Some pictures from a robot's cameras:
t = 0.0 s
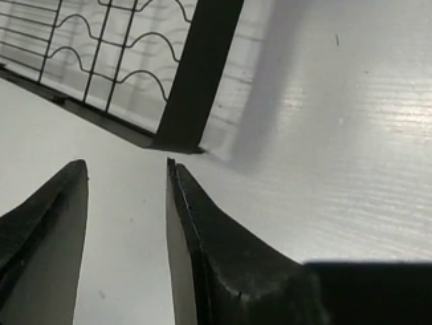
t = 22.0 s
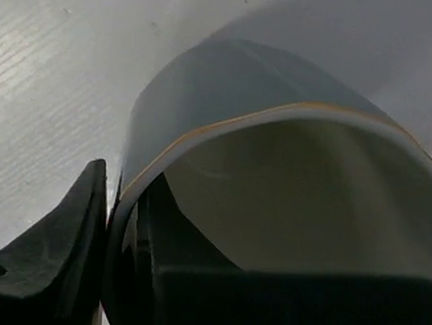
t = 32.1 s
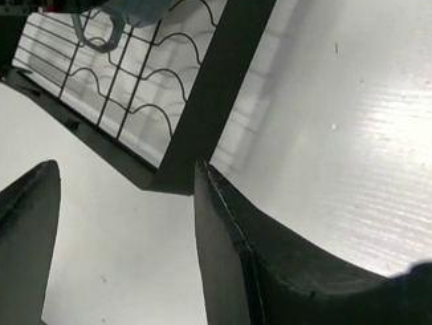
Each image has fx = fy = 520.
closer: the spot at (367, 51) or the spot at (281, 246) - The spot at (281, 246).
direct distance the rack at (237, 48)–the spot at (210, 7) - 7 centimeters.
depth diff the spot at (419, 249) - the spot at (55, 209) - 21 centimeters.
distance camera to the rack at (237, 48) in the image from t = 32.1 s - 42 centimeters.
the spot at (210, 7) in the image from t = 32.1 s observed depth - 47 centimeters.
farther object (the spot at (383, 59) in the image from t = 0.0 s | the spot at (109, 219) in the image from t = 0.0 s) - The spot at (109, 219) in the image from t = 0.0 s.
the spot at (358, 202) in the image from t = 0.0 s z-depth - 37 centimeters.
